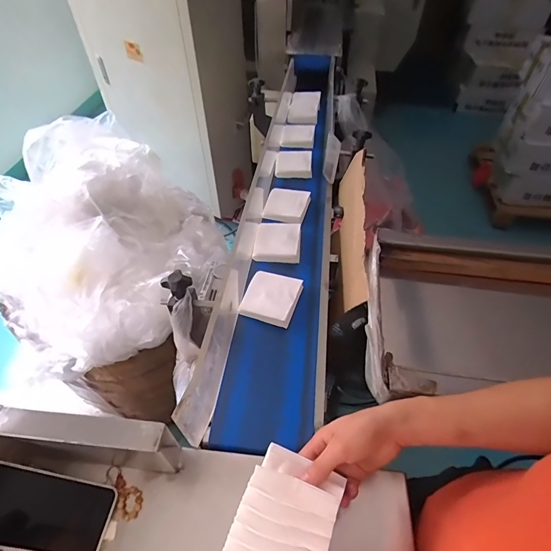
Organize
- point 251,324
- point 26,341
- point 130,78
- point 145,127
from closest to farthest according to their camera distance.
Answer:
point 251,324
point 26,341
point 130,78
point 145,127

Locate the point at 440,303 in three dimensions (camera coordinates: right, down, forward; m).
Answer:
(0.434, 0.074, 0.933)

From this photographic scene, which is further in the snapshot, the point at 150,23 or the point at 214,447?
the point at 150,23

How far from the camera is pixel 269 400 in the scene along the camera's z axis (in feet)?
1.799

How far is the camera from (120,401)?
1.121 metres

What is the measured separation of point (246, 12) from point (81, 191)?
1155 millimetres

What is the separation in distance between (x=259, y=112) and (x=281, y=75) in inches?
8.13

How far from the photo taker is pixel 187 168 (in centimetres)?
193.3

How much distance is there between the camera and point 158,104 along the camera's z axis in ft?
5.602

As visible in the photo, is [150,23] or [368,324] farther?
[150,23]

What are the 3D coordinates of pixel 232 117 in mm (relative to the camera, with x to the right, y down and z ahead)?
(-198, -735, 1655)

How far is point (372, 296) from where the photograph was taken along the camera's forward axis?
55.7 centimetres

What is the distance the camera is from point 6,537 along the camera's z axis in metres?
0.794

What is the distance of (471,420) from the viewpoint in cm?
39.5

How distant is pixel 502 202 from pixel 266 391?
246.9cm

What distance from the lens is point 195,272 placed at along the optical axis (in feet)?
2.704

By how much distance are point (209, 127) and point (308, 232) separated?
3.702 feet

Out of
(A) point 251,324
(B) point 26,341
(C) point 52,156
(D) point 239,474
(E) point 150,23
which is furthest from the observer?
(E) point 150,23

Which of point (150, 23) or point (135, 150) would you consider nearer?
point (135, 150)

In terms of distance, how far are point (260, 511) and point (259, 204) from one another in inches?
23.78

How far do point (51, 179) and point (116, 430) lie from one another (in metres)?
0.757

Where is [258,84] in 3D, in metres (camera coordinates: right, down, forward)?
(-0.052, -0.573, 1.066)

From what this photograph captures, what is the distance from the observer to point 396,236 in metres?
0.637
